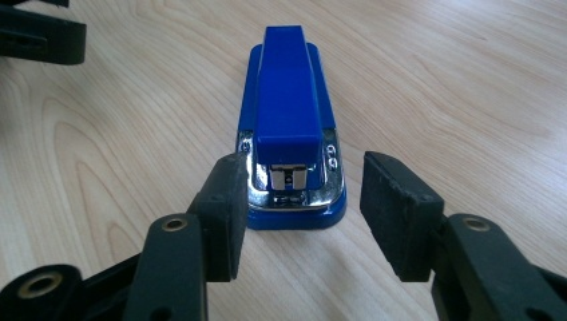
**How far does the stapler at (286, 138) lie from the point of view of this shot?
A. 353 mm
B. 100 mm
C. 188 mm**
B.

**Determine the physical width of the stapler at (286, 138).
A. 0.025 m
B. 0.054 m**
B.

